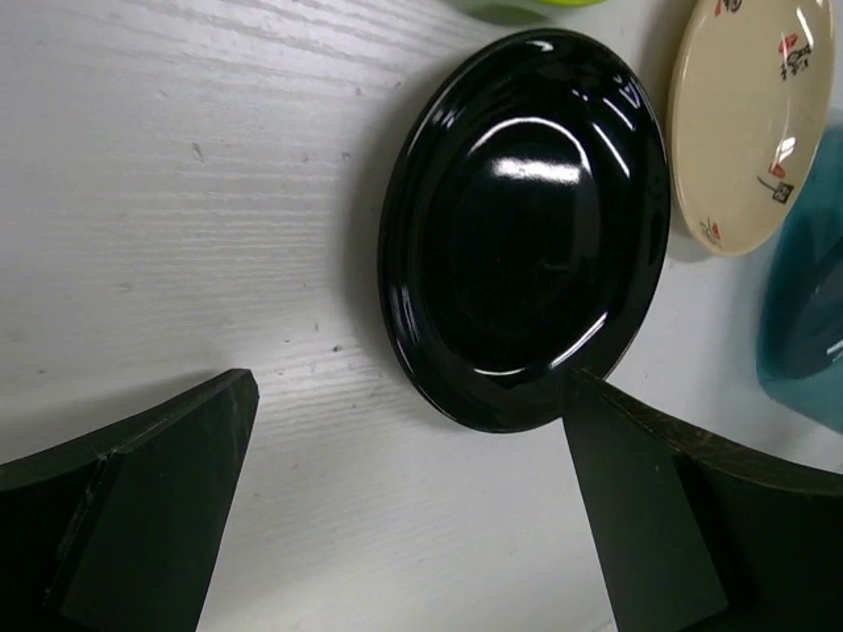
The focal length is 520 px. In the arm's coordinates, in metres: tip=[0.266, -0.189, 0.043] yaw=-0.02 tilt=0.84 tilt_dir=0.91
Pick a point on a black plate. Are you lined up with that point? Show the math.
Black plate: at (524, 223)
Spot straight below the gripper: (351, 349)
Gap right in the picture ≈ 0.073 m
Gap up in the picture ≈ 0.040 m
Picture right, in the arm's axes = (cos(yaw), sin(yaw)) = (cos(-0.02), sin(-0.02)) = (1.000, -0.020)
Picture up, in the arm's axes = (-sin(yaw), cos(yaw)) = (0.020, 1.000)
Move = gap right × picture right + gap up × picture up = 0.073 × (1.000, -0.020) + 0.040 × (0.020, 1.000) = (0.074, 0.039) m
Goal = tip + move = (0.266, -0.189) + (0.074, 0.039) = (0.340, -0.150) m
Distance to move = √(0.074² + 0.039²) = 0.084 m
Lined up (within 0.02 m)? 0.084 ≥ 0.02, so no
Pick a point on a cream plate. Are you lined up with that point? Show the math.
Cream plate: at (754, 78)
Spot straight below the gripper: (351, 349)
Gap right in the picture ≈ 0.239 m
Gap up in the picture ≈ 0.112 m
Picture right, in the arm's axes = (cos(yaw), sin(yaw)) = (cos(-0.02), sin(-0.02)) = (1.000, -0.020)
Picture up, in the arm's axes = (-sin(yaw), cos(yaw)) = (0.020, 1.000)
Move = gap right × picture right + gap up × picture up = 0.239 × (1.000, -0.020) + 0.112 × (0.020, 1.000) = (0.241, 0.107) m
Goal = tip + move = (0.266, -0.189) + (0.241, 0.107) = (0.507, -0.082) m
Distance to move = √(0.241² + 0.107²) = 0.264 m
Lined up (within 0.02 m)? 0.264 ≥ 0.02, so no
